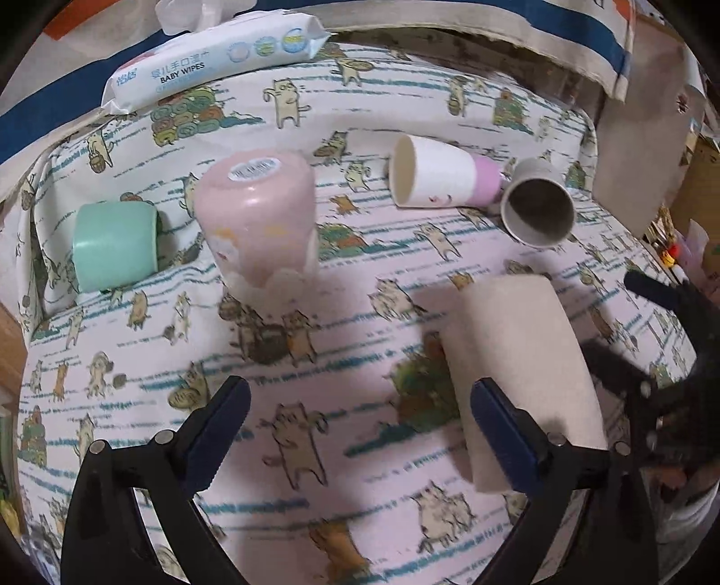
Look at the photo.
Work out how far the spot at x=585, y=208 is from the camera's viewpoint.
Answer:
Depth: 0.361m.
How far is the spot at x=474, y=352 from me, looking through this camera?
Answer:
It's roughly 0.126m from the lens.
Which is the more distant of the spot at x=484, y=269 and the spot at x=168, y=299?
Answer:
the spot at x=484, y=269
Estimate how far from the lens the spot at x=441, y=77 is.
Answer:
I'd estimate 0.229m.
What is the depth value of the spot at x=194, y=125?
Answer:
About 0.186m.
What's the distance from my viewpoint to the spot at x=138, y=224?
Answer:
I'd say 0.191m.
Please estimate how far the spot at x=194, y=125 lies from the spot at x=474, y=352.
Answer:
Approximately 0.290m.
